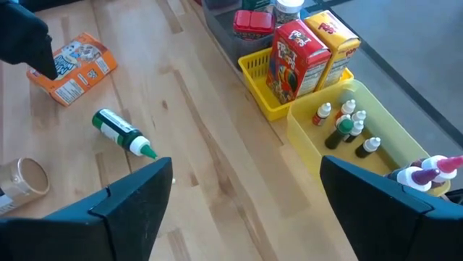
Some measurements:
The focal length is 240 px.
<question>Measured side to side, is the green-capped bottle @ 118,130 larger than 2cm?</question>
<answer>yes</answer>
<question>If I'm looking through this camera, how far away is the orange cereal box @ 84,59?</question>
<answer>40.0cm</answer>
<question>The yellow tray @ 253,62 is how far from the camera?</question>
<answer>39.5cm</answer>
